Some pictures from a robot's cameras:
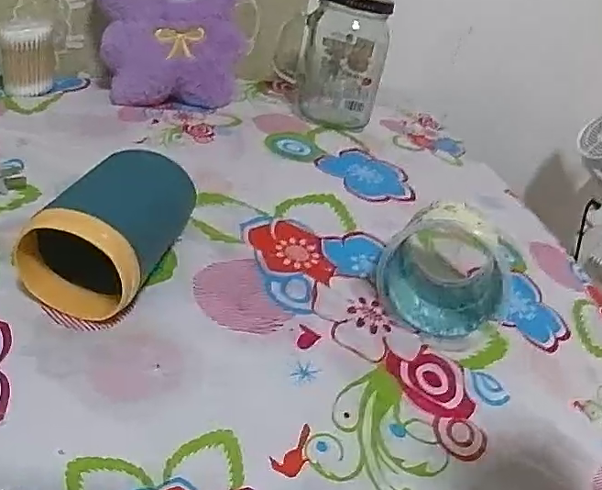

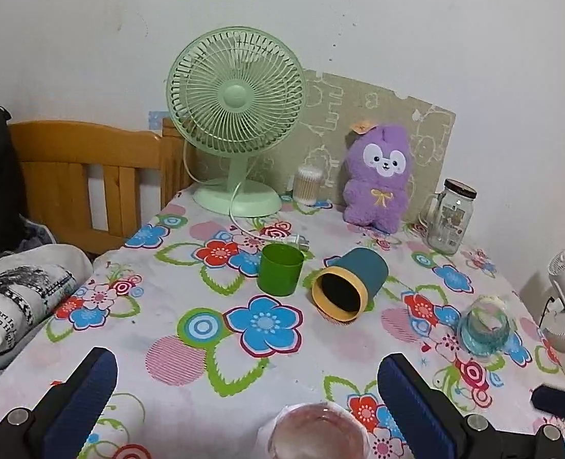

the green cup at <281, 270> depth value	14.2 in
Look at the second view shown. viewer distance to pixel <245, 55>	16.6 in
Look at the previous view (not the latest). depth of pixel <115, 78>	20.5 in
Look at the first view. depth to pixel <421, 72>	28.9 in
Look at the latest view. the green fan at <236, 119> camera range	17.9 in
